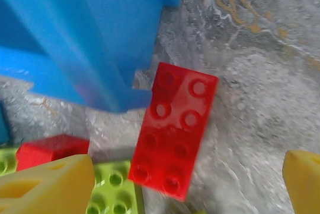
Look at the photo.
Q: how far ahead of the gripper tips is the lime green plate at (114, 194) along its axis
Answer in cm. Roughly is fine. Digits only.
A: 2
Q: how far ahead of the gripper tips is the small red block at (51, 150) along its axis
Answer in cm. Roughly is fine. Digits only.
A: 2
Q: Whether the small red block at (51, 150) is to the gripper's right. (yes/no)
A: no
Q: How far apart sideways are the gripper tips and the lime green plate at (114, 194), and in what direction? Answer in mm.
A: left by 41
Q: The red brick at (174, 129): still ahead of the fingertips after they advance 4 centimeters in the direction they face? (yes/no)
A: no
